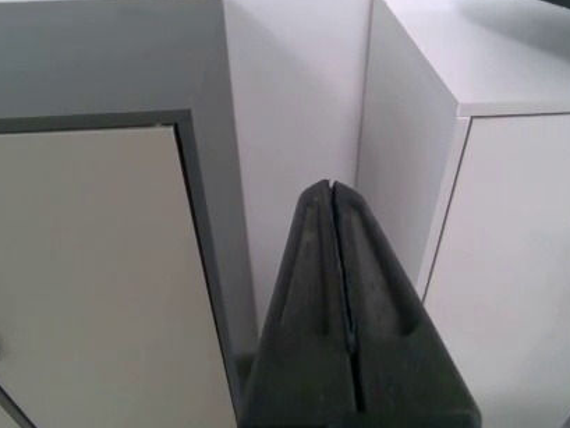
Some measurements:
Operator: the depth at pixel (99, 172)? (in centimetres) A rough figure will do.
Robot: From the lens, pixel (99, 172) is about 29cm away.
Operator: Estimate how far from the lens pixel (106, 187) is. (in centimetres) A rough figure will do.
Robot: The camera is separated from pixel (106, 187) by 30cm.
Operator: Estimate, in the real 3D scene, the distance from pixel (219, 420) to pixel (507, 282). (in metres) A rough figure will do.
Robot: Pixel (219, 420) and pixel (507, 282) sit about 0.35m from each other.
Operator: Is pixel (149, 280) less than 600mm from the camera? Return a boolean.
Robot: True
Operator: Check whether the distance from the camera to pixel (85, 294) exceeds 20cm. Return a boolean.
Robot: True
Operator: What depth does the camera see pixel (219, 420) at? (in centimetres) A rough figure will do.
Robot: The distance between the lens and pixel (219, 420) is 52cm.
